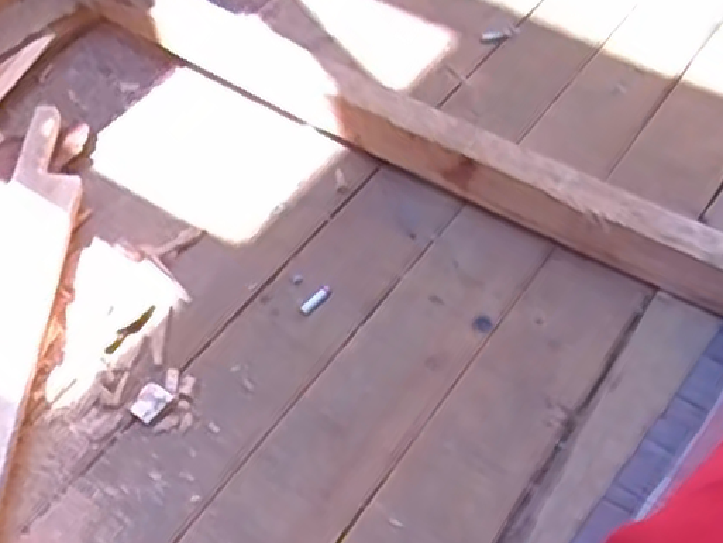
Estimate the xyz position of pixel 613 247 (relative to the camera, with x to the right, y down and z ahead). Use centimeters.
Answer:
(19.7, -1.9, 71.1)

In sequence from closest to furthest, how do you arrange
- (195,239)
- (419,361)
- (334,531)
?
(334,531) < (419,361) < (195,239)

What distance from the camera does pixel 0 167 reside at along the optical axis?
802mm

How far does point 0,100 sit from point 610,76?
567 mm

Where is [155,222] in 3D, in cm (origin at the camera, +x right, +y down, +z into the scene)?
(-17.1, -4.1, 77.7)

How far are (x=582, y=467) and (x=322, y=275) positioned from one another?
0.25 m

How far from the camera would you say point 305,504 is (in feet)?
2.06

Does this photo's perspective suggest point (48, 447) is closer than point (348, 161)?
Yes

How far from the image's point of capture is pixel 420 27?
929 mm

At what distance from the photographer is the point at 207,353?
27.49 inches

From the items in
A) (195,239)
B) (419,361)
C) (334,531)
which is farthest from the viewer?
(195,239)

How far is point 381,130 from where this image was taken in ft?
2.54

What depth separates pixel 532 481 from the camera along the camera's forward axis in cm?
62.8

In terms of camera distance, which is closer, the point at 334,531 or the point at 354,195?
the point at 334,531

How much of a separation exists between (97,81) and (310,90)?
22.9 centimetres

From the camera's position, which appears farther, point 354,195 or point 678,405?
point 354,195

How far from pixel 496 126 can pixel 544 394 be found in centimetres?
30.1

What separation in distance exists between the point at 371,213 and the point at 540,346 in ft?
0.62

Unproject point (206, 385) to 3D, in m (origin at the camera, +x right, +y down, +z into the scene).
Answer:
(-0.113, 0.083, 0.683)

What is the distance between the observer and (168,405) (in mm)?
667

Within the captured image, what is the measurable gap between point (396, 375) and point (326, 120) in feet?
0.84

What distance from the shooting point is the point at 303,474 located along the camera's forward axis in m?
0.64

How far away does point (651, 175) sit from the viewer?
80.4cm
